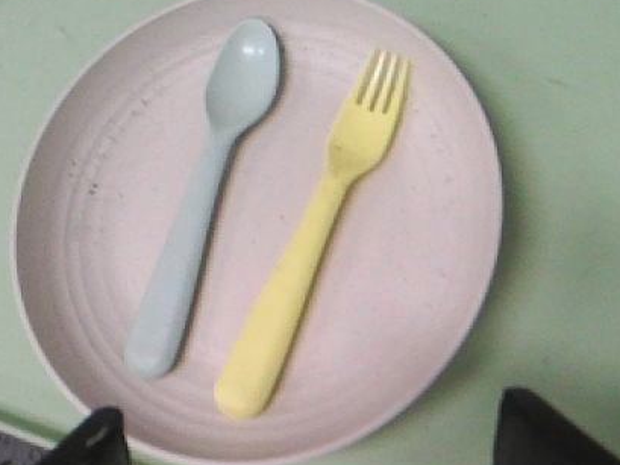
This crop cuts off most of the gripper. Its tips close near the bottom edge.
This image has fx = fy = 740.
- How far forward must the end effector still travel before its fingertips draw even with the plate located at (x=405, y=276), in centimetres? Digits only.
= 17.9
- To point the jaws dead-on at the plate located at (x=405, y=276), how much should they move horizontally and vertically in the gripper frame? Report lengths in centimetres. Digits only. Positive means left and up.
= -3.6, -4.4
